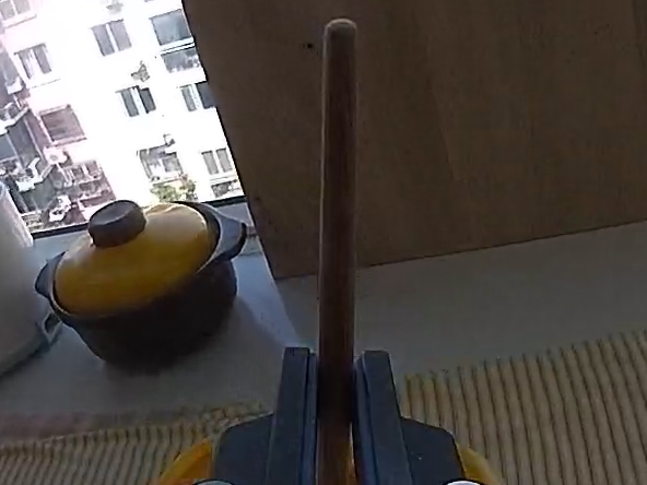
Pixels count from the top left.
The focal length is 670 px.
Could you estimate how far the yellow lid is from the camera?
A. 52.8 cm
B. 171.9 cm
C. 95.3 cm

A

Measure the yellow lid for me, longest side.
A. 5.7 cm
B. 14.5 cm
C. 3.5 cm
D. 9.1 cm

B

